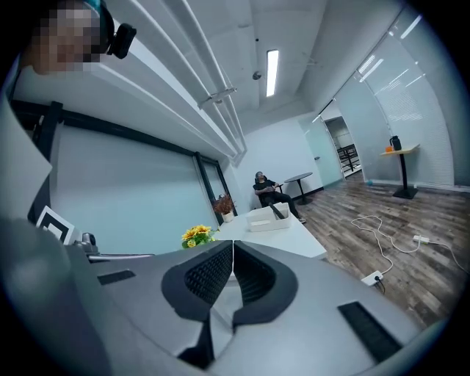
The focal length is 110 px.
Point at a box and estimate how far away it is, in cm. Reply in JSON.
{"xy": [261, 219], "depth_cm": 61.0}
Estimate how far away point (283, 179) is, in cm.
324.6
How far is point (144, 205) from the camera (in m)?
0.754
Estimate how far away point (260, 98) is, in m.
2.858
